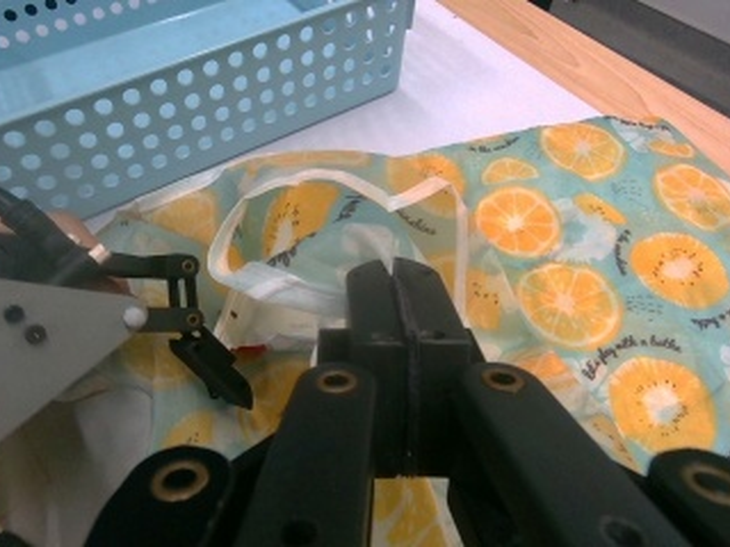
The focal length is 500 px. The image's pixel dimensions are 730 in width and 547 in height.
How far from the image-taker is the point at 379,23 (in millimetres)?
305

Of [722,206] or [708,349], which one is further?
[722,206]

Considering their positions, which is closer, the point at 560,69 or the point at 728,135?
the point at 728,135

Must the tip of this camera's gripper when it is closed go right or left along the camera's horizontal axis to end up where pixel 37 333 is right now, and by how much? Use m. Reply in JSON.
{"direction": "left", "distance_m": 0.092}

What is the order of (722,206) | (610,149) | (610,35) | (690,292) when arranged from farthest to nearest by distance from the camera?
(610,35) > (610,149) > (722,206) > (690,292)

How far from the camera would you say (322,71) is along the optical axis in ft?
1.014

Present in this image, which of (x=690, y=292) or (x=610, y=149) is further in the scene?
(x=610, y=149)

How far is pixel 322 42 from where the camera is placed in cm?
29.1

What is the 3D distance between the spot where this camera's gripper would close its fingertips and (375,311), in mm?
19

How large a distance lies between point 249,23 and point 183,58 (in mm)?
192

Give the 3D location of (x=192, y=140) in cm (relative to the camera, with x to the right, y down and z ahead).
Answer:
(-10.4, -8.0, 29.3)

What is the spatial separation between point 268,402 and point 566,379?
13.8cm

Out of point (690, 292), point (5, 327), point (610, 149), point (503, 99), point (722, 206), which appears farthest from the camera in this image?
point (503, 99)

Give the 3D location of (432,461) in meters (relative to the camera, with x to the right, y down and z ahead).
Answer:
(0.011, 0.031, 0.081)

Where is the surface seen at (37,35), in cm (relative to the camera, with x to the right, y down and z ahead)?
(-25.5, -18.6, 37.2)

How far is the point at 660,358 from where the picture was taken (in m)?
0.239

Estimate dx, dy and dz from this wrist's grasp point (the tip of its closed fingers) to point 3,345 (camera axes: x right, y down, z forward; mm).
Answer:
(-98, 12, 11)

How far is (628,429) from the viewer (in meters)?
0.223

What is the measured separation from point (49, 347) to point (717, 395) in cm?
26.5

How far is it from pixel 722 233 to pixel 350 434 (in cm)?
29.2

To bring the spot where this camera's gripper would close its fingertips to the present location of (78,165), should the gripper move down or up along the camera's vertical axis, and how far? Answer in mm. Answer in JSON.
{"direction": "up", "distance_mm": 65}

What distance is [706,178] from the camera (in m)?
0.299

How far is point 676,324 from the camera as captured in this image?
0.247m

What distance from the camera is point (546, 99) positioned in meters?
0.363

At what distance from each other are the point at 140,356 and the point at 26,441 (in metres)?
0.061

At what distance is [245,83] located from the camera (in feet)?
0.933

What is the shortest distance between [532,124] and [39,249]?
1.012 feet
